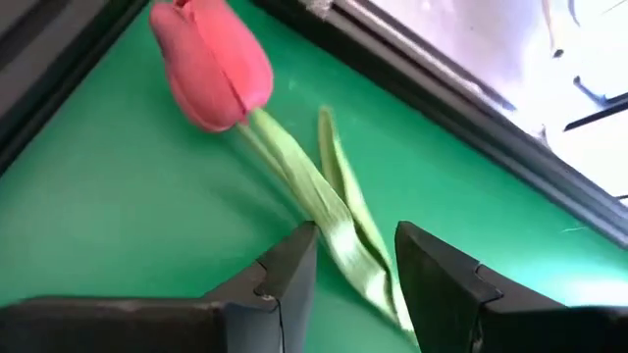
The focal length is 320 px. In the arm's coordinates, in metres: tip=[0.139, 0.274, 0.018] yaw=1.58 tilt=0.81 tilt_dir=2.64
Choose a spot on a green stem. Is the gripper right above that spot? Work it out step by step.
Green stem: at (314, 191)
Going straight down, the gripper lands at: (300, 248)
Offset right in the picture ≈ 0.001 m
Offset up in the picture ≈ 0.023 m
Picture right, in the arm's axes = (cos(yaw), sin(yaw)) = (cos(1.58), sin(1.58)) = (-0.009, 1.000)
Picture up, in the arm's axes = (-sin(yaw), cos(yaw)) = (-1.000, -0.009)
Move = offset right × picture right + offset up × picture up = 0.001 × (-0.009, 1.000) + 0.023 × (-1.000, -0.009) = (-0.023, 0.001) m
Goal = tip + move = (0.139, 0.274) + (-0.023, 0.001) = (0.116, 0.275) m
Length of the move = √((-0.023)² + 0.001²) = 0.023 m
Lined up (within 0.02 m)? 0.023 ≥ 0.02, so no
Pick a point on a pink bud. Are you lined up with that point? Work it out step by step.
Pink bud: at (212, 64)
Going straight down, the gripper lands at: (300, 248)
Offset right in the picture ≈ -0.049 m
Offset up in the picture ≈ 0.060 m
Picture right, in the arm's axes = (cos(yaw), sin(yaw)) = (cos(1.58), sin(1.58)) = (-0.009, 1.000)
Picture up, in the arm's axes = (-sin(yaw), cos(yaw)) = (-1.000, -0.009)
Move = offset right × picture right + offset up × picture up = -0.049 × (-0.009, 1.000) + 0.060 × (-1.000, -0.009) = (-0.060, -0.050) m
Goal = tip + move = (0.139, 0.274) + (-0.060, -0.050) = (0.079, 0.224) m
Length of the move = √((-0.060)² + (-0.050)²) = 0.078 m
Lined up (within 0.02 m)? 0.078 ≥ 0.02, so no
